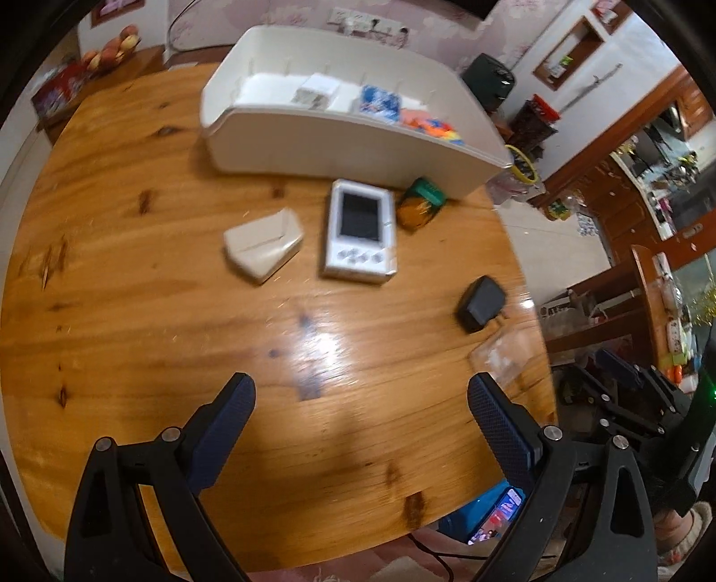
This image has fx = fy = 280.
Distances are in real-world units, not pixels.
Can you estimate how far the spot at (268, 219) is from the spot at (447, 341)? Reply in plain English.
I'd say 0.182 m.
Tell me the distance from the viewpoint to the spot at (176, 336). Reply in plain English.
Somewhere near 0.168 m.
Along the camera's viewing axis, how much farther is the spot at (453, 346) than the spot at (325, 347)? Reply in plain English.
Around 0.034 m deeper.
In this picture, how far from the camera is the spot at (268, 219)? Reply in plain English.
Close to 0.193 m.
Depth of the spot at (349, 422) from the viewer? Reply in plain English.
0.190 m or so.
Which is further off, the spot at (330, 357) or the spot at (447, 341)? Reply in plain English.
The spot at (447, 341) is farther.
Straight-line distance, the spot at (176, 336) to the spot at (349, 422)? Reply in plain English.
Close to 0.143 m.
